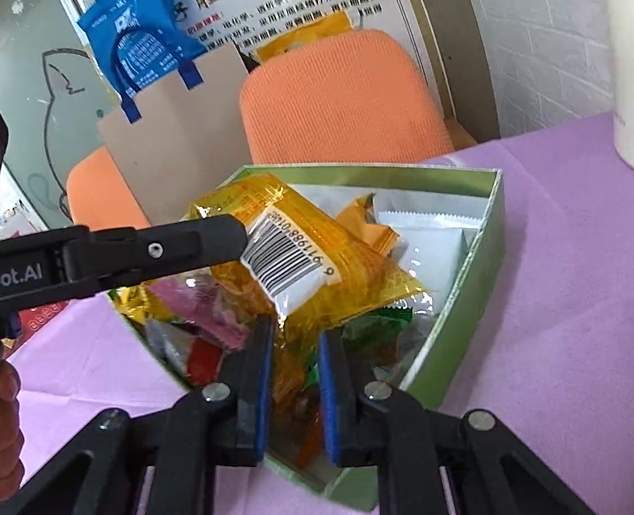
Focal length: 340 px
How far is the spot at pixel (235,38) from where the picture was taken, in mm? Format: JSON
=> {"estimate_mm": 790}
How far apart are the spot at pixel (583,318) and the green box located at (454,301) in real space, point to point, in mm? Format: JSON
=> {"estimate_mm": 112}
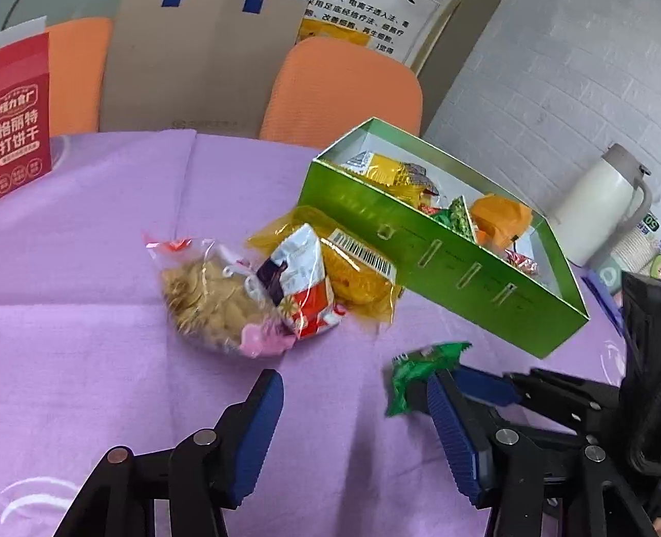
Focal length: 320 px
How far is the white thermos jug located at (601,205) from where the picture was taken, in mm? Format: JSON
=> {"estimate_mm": 416}
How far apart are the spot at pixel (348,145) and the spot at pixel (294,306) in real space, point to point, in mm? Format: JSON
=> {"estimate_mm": 222}
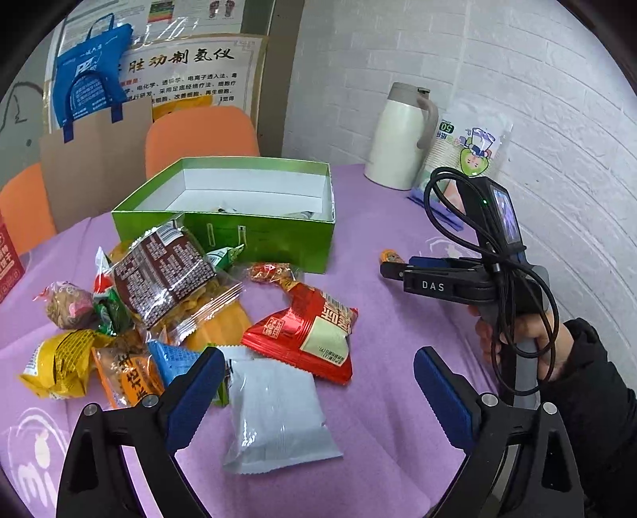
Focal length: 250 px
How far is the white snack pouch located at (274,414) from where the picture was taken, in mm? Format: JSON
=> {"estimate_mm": 137}
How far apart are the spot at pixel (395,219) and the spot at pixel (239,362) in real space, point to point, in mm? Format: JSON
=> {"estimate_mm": 363}
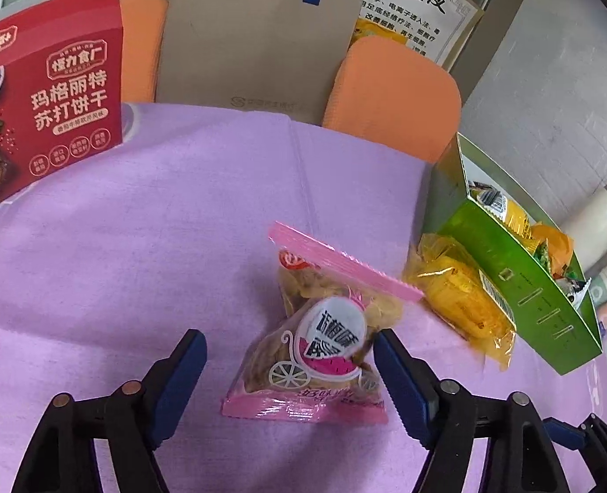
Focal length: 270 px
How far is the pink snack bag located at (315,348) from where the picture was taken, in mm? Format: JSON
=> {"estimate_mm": 98}
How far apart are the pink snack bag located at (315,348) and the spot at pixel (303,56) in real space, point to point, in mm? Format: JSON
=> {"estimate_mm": 630}
